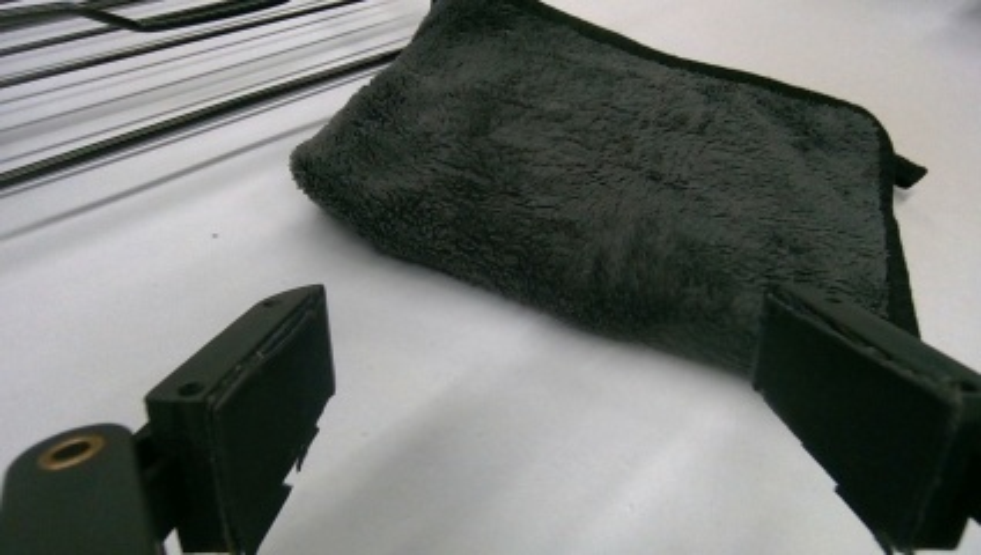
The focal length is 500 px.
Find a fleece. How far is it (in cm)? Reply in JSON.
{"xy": [625, 181], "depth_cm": 17.2}
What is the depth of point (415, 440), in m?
0.132
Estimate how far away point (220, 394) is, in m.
0.061
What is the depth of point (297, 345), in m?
0.079
